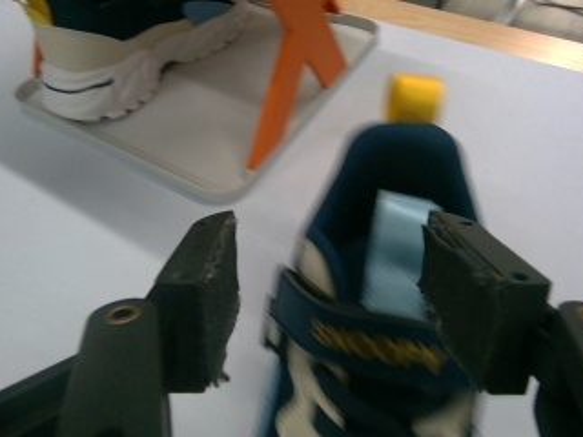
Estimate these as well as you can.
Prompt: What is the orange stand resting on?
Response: A light-coloured tray

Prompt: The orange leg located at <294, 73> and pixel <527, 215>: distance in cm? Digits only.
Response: 18.2

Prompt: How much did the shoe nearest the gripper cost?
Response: The photo can't tell me what the shoe cost.

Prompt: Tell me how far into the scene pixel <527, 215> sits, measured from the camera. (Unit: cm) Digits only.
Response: 26.0

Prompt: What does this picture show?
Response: A close view past two black gripper fingers shows a dark blue shoe with a light blue block in it on a white table, with a tray holding another shoe and an orange stand behind.

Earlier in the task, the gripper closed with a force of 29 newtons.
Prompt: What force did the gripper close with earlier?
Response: It closed with a force of 29 newtons.

